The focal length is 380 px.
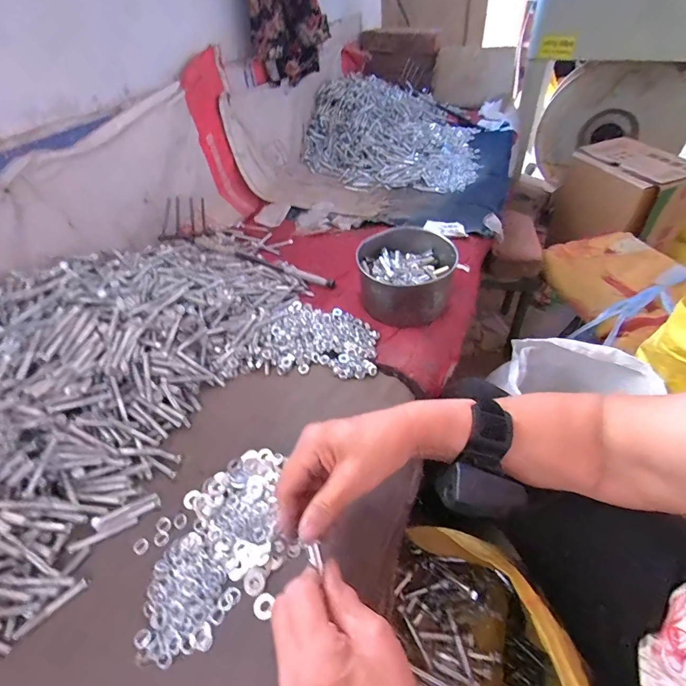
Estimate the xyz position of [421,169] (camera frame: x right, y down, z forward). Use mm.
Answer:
(193, -426, 912)

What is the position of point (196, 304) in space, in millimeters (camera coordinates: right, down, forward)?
(-191, -51, 503)

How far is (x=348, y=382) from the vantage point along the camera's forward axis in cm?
46.7

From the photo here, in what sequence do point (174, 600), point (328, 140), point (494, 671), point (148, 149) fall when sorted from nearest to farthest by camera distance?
point (174, 600) → point (494, 671) → point (148, 149) → point (328, 140)

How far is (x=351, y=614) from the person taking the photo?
0.26 metres

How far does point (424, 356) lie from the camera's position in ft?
1.67

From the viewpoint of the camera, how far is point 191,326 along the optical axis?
0.49 meters

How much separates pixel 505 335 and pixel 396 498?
940 mm

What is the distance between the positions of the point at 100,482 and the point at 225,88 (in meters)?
0.74

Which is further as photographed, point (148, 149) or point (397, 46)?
point (397, 46)

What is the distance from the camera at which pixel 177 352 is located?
18.26 inches

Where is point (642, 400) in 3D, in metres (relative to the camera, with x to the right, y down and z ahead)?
(0.250, 0.048, 0.313)

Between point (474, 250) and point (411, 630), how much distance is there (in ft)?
1.82

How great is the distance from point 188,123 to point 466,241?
53.9 cm

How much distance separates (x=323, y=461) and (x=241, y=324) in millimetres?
290

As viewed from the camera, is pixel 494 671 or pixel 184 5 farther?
pixel 184 5

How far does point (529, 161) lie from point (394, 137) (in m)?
1.01

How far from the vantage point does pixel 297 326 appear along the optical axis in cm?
51.8

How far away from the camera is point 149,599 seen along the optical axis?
0.33 metres

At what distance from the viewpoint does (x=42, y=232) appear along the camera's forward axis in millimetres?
522

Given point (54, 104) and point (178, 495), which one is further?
point (54, 104)

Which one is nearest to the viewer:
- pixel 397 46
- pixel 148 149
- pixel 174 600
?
pixel 174 600

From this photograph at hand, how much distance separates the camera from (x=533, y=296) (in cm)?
92.7
